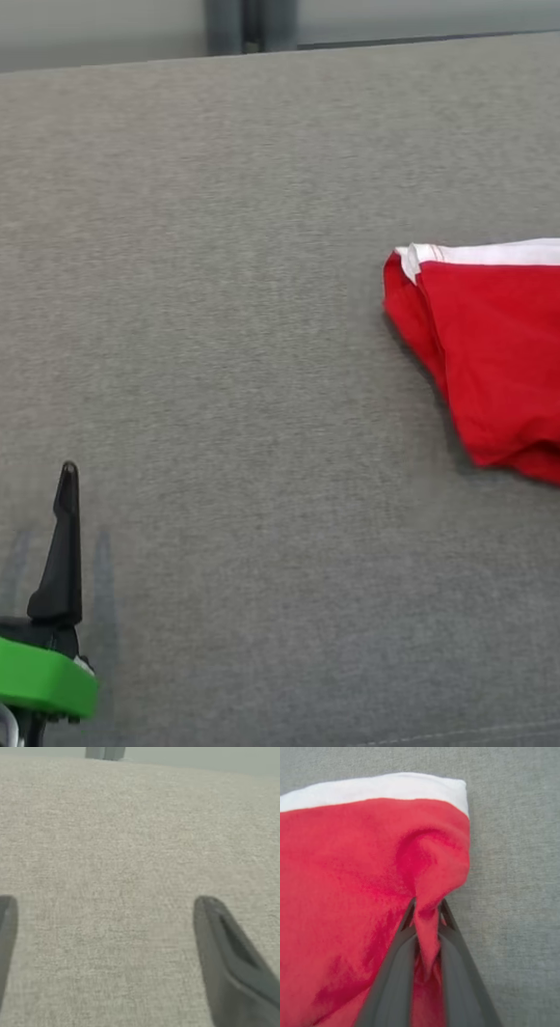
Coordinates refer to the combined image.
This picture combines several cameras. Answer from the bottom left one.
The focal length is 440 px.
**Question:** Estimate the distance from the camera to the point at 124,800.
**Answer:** 336 mm

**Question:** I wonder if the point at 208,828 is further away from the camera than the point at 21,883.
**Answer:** Yes

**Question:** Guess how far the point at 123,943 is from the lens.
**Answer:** 214 mm

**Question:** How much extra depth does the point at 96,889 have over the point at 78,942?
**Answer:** 33 mm

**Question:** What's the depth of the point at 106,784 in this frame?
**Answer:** 357 mm

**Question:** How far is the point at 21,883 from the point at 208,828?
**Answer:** 150 mm

